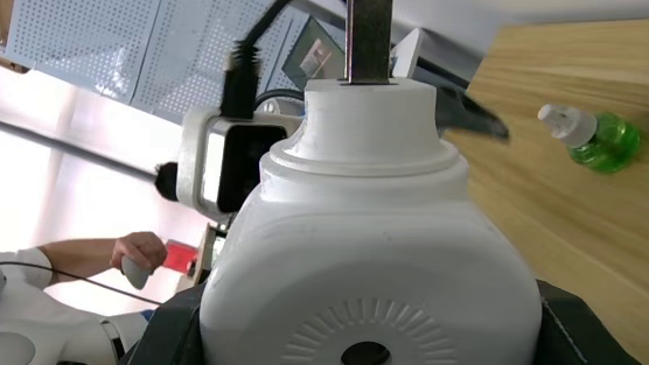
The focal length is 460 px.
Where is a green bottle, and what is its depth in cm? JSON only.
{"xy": [601, 141], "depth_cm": 35.9}
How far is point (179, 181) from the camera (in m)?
0.21
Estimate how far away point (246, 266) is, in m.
0.07
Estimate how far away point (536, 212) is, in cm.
43.0
